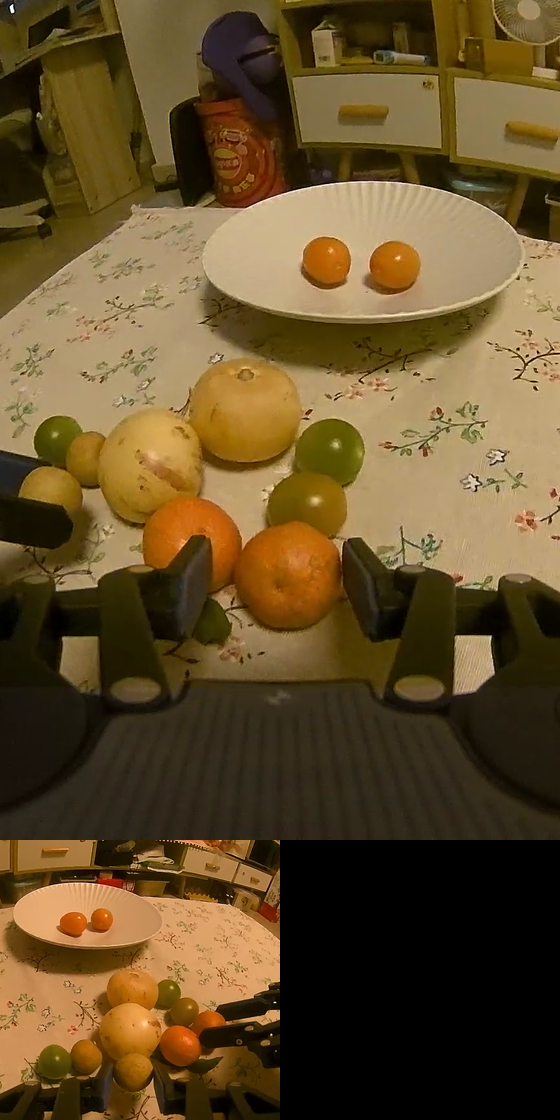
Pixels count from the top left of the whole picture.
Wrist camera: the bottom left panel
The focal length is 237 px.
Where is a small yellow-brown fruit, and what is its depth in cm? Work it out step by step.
Pixel: (134, 1071)
Opposite edges: (132, 1092), (134, 1053)
Size in the image = sqrt((134 - 132)**2 + (1092 - 1053)**2) = 39 px
Real size ~ 2.6 cm
Depth = focal length * real size / size in the image = 237 * 2.6 / 39 = 15.8 cm
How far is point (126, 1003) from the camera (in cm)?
21.5
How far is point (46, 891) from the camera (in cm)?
32.8
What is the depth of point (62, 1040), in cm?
20.6
